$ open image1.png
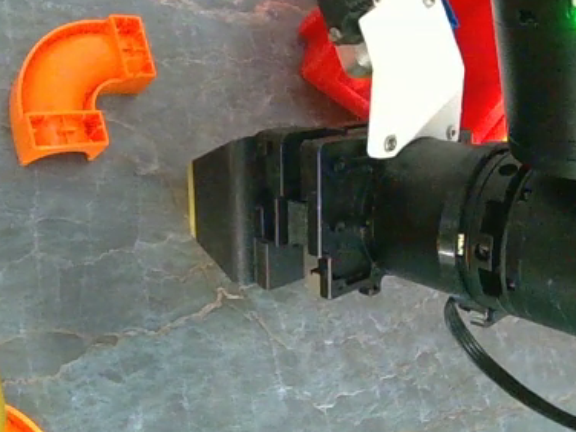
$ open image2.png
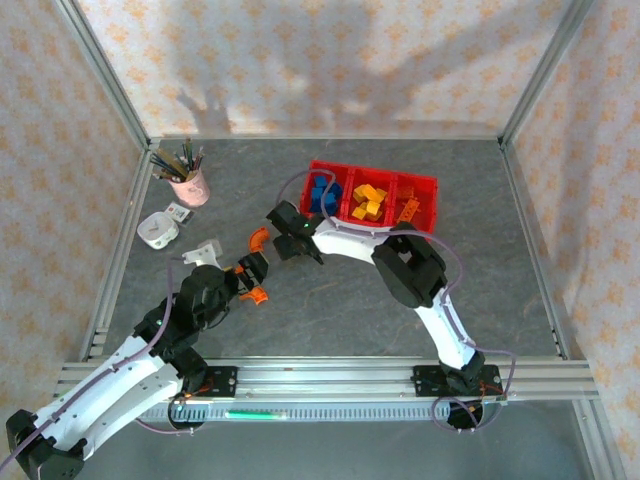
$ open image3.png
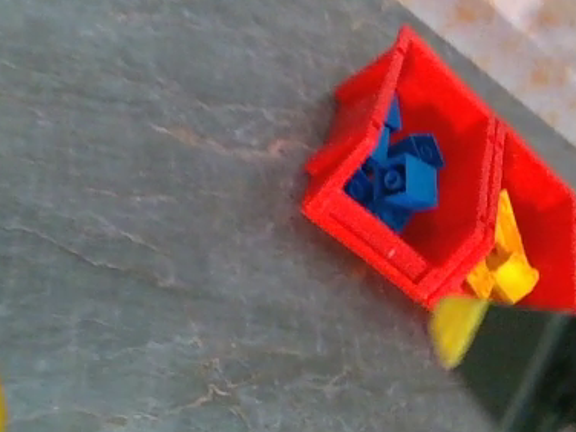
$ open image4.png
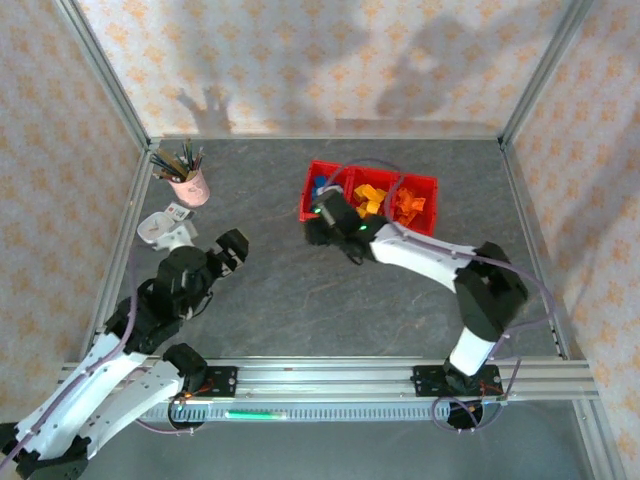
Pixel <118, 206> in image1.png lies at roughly 26.3 cm from the camera.
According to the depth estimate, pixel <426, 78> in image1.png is 22.5 cm from the camera.
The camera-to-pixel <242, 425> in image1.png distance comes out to 27.0 cm.
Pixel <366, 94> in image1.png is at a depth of 34.1 cm.
